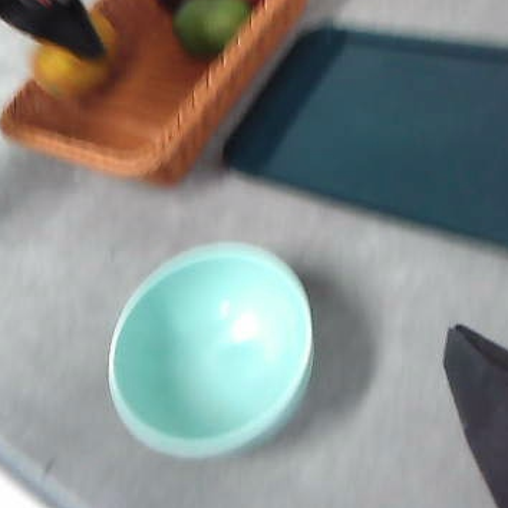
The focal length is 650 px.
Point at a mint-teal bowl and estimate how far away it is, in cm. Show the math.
Position in the image: (213, 349)
Edge pixels: (210, 244), (210, 457)
Size in pixels = 457 − 244 = 213 px
Real size ≈ 12.5 cm
Distance from the camera = focal length × real size / size in pixels = 650 × 12.5 / 213 = 38.1 cm
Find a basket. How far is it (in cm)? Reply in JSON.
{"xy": [167, 66], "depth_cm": 59.4}
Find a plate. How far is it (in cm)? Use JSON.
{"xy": [441, 137], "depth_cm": 44.3}
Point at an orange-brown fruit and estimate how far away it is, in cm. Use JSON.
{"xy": [75, 69], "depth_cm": 56.0}
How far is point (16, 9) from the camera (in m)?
0.48
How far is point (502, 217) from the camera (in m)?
0.39
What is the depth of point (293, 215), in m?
0.46
